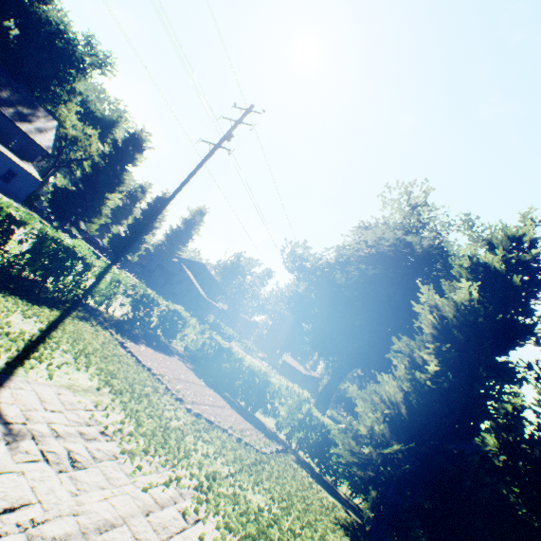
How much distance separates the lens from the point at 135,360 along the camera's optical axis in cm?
925

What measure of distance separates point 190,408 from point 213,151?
36.8 ft

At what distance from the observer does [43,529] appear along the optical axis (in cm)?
294

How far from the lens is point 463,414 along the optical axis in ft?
27.9

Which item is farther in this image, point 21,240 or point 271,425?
point 271,425

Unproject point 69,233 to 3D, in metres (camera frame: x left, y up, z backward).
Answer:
(22.93, 4.26, -34.76)

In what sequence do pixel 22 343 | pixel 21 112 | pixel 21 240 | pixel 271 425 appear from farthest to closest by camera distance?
1. pixel 21 112
2. pixel 271 425
3. pixel 21 240
4. pixel 22 343

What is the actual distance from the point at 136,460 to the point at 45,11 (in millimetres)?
61030

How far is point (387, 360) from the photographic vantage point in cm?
2573

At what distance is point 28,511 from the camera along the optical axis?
3012 mm

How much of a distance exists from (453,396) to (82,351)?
1037cm

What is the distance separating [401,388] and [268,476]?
5233 millimetres

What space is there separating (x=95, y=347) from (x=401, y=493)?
31.5 feet

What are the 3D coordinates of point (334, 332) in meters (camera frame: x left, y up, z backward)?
(-5.31, -5.03, -24.99)

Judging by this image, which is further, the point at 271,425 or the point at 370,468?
the point at 271,425

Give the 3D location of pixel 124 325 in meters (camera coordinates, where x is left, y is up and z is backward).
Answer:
(6.11, -2.29, -12.82)

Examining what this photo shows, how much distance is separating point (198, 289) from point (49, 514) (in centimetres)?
5112

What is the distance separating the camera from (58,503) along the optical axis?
10.8ft

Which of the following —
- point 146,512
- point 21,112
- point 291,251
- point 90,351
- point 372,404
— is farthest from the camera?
point 21,112

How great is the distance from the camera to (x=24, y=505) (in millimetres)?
3031

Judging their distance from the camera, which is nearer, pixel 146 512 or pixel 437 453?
pixel 146 512

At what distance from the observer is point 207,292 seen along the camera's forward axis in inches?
2510

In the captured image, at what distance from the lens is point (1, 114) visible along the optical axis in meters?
33.5
